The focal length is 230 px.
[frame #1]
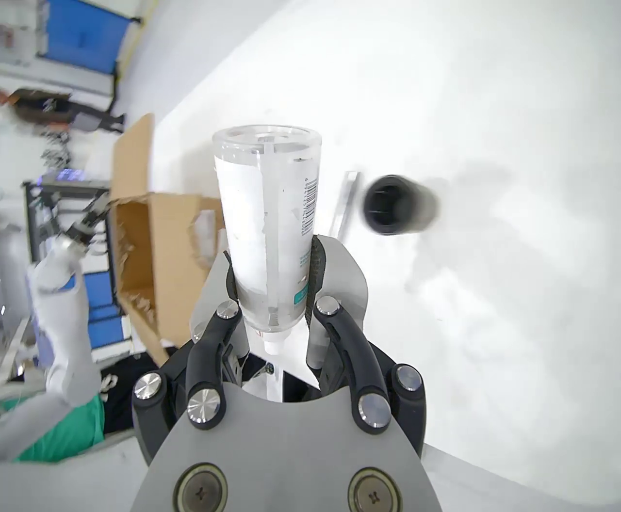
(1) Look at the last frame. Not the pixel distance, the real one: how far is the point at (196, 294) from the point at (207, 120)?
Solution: I get 42.3 centimeters.
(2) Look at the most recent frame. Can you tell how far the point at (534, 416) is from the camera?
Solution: Around 18.8 centimeters.
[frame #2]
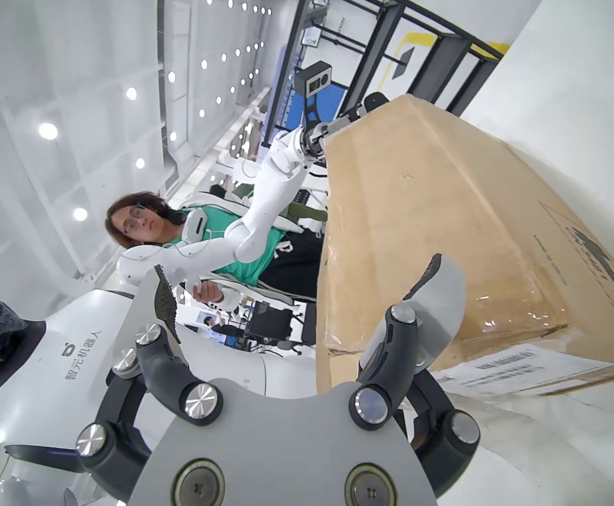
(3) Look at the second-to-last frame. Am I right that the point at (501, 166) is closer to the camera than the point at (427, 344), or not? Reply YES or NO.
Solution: YES
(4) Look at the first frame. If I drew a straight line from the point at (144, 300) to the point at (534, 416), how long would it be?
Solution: Around 62.3 centimeters.
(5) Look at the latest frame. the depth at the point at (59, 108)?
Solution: I'd say 243.9 centimeters.
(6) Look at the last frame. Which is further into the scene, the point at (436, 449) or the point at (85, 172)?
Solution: It would be the point at (85, 172).
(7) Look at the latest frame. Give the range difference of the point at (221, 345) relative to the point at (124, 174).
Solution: Looks like -322.1 centimeters.
